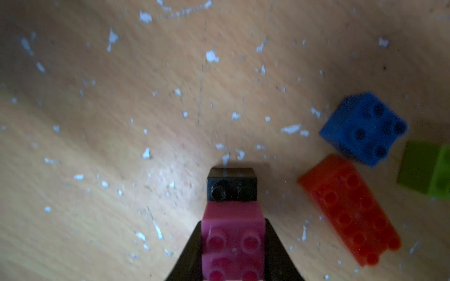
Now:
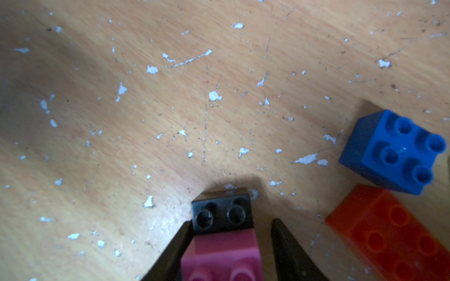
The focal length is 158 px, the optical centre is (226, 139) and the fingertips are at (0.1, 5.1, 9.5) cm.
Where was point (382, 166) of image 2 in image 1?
[351, 141]
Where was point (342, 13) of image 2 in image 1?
out of view
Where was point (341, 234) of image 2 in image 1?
[306, 190]
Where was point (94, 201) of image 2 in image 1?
[95, 149]
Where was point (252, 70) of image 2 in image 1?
[253, 32]
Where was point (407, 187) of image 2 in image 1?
[365, 160]
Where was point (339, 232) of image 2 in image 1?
[305, 189]
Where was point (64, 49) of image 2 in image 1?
out of view
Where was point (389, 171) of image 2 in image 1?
[355, 146]
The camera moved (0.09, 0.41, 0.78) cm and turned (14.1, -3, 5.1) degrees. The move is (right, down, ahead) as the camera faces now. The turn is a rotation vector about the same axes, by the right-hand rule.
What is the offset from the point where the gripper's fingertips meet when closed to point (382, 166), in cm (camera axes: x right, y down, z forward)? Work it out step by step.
Same point in image 1: (351, 141)
Lens distortion: small
With the camera's turn undone = (351, 141) rotated by (-14.1, 3, -5.1) degrees = (370, 169)
Shift in x = 370 - 382 = -12 px
Pixels from centre = 370 - 226 = 144 px
Depth = (focal length * move right - pixels from centre * move ahead) / shift = (158 * 0.09 - 144 * 0.78) / (-12) = (14.22 - 112.32) / (-12) = -98.1 / (-12) = 8.2 cm
Right of the camera = (x - centre x) * depth / focal length = (382 - 226) * 8.2 / 158 = 8.1 cm
Down from the camera = (y - centre y) * depth / focal length = (166 - 139) * 8.2 / 158 = 1.4 cm
From the fingertips = (right, down, depth) - fingertips = (8.1, 1.4, 8.2) - (0.1, 5.1, 9.5) = (8.0, -3.7, -1.3) cm
Would closing now pinch that exact spot? no
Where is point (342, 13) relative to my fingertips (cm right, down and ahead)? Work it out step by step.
Same point in image 1: out of view, so can't triangulate
Depth ~ 11.2 cm
Right of the camera ~ 8.2 cm
Down from the camera ~ -8.4 cm
From the fingertips = (right, down, depth) - fingertips = (8.2, -8.4, 11.2) - (0.1, 5.1, 9.5) = (8.1, -13.5, 1.7) cm
Would closing now pinch that exact spot? no
